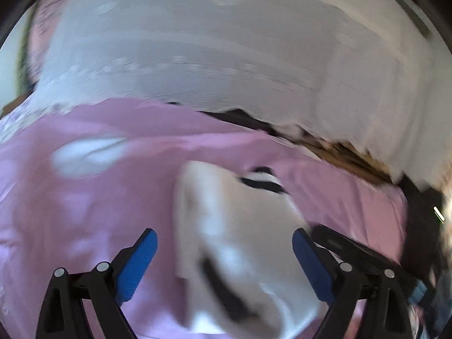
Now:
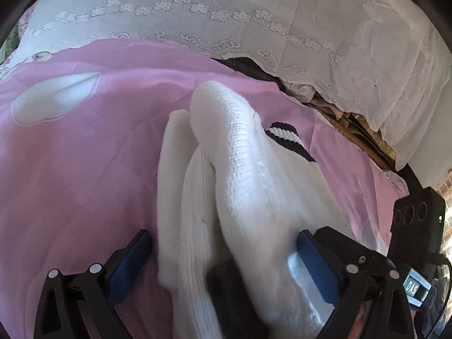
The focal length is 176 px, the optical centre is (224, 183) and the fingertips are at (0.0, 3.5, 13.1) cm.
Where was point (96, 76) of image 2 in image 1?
[122, 142]
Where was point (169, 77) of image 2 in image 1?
[177, 142]
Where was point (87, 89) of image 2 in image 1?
[116, 153]
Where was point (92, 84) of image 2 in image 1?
[120, 149]
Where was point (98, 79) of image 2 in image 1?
[123, 145]
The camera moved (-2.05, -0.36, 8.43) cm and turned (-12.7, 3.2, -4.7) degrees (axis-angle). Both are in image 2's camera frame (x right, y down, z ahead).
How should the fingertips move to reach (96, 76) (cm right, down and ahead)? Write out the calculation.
In image 1: (122, 142)
Lens distortion: too large to triangulate
Depth ≈ 15.7 cm
Right of the camera ≈ -17.3 cm
Down from the camera ≈ -14.6 cm
Offset = (right, down, depth) - fingertips = (-17.3, -14.6, 15.7) - (0.0, 3.5, 13.1) = (-17.3, -18.1, 2.6) cm
Between the fingers? no
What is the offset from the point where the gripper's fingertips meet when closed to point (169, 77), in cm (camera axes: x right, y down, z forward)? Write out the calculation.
In image 1: (177, 142)
Lens distortion: too large to triangulate
Depth ≈ 21.5 cm
Right of the camera ≈ -8.1 cm
Down from the camera ≈ -15.7 cm
Offset = (right, down, depth) - fingertips = (-8.1, -15.7, 21.5) - (0.0, 3.5, 13.1) = (-8.1, -19.2, 8.4) cm
Between the fingers? no
